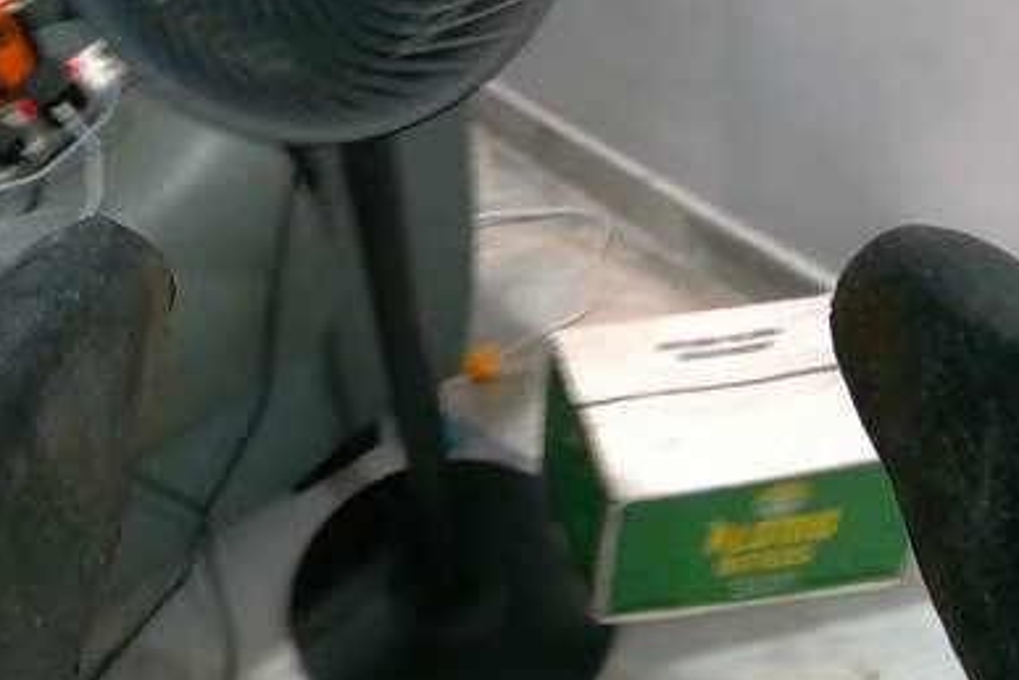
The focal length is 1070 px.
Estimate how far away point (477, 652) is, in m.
0.91
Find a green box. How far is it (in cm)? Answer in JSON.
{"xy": [722, 486], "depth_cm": 83.0}
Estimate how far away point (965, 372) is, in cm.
7.9
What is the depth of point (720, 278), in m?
1.26
